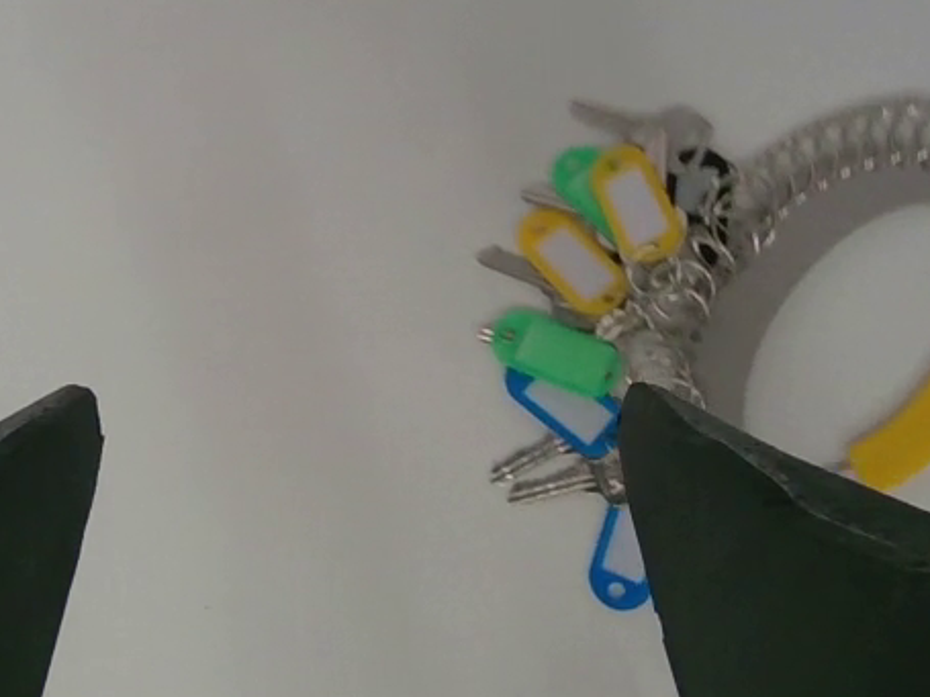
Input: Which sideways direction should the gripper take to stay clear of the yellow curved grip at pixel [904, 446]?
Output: left
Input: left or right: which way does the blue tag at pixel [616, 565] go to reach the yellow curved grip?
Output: right
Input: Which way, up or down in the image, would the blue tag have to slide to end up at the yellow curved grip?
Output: up
